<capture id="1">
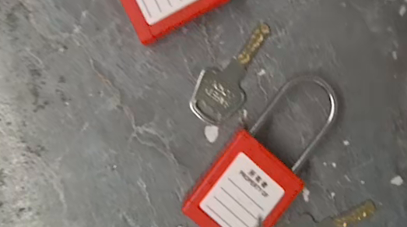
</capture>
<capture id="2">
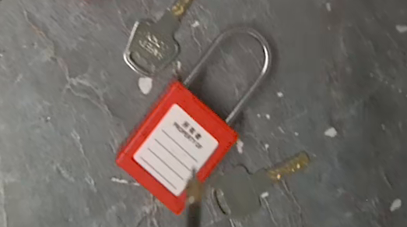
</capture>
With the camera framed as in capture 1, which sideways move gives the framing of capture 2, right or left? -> right
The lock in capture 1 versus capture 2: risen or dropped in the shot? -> dropped
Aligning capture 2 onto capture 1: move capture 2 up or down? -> down
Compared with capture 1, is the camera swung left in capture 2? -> no
